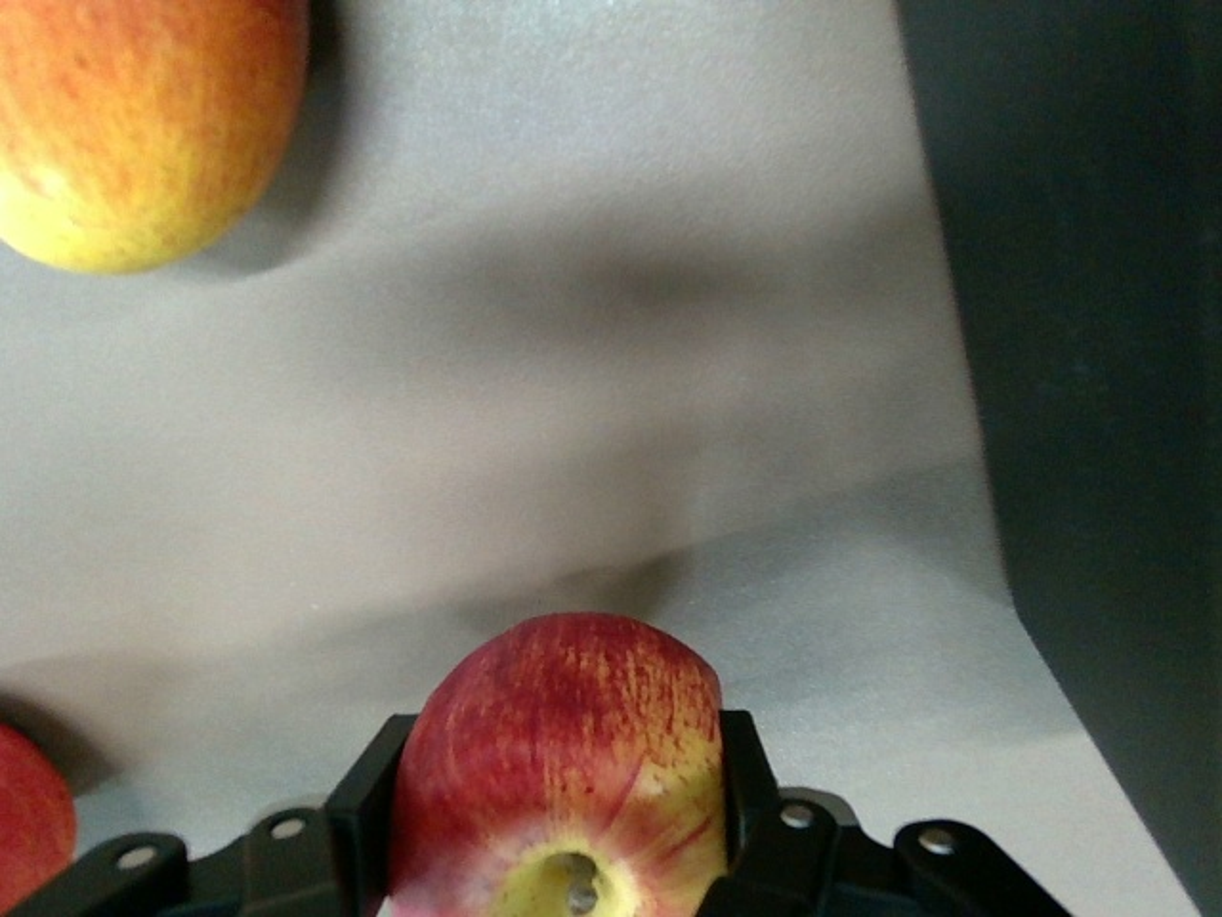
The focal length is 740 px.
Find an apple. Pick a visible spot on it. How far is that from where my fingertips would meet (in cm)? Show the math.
Where the fingertips would meet: pixel (570, 746), depth ~ 16.4 cm
Apple: pixel (562, 788), depth ~ 12.3 cm
Forward = object depth - fingertip depth = 12.3 - 16.4 = -4.1 cm
Right of the fingertips ~ 0.1 cm
Down from the fingertips ~ -0.9 cm
Total distance = sqrt(forward**2 + right**2 + down**2) = sqrt((-4.1)**2 + 0.1**2 + (-0.9)**2) = 4.2 cm
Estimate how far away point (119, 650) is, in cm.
19.5
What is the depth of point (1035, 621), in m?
0.17
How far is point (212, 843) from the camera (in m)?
0.23
